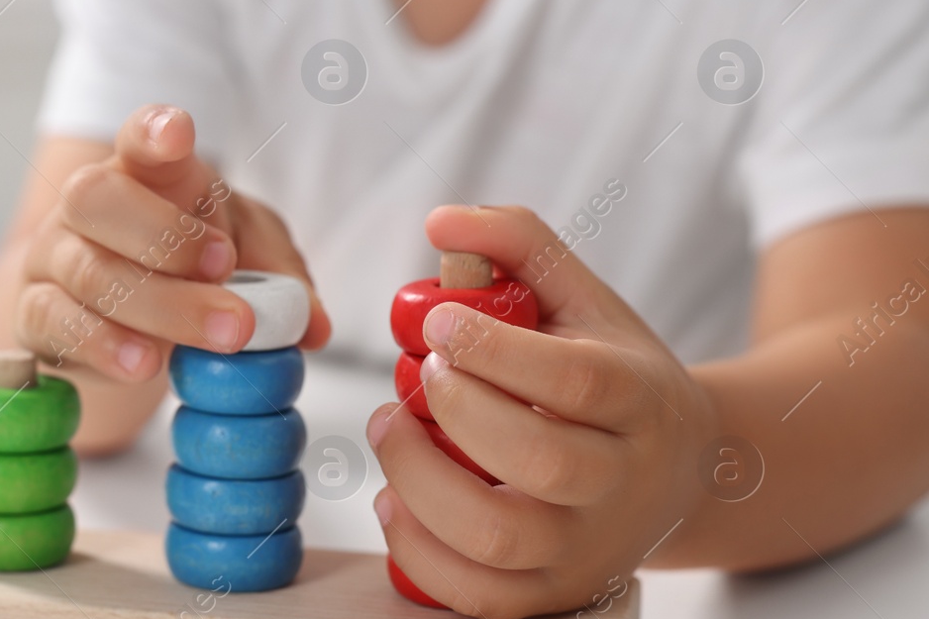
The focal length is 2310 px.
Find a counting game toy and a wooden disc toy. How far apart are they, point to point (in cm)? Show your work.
Counting game toy: at (30, 571), depth: about 51.0 cm
Wooden disc toy: at (12, 466), depth: about 51.1 cm
Gap in the image plane: about 2.3 cm
Depth gap = 51.1 - 51.0 = 0.1 cm
Total distance = sqrt(gap in the image plane^2 + depth gap^2) = sqrt(2.3^2 + 0.1^2) = 2.3 cm
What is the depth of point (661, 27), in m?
0.70
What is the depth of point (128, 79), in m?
0.72
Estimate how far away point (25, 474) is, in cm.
51.0
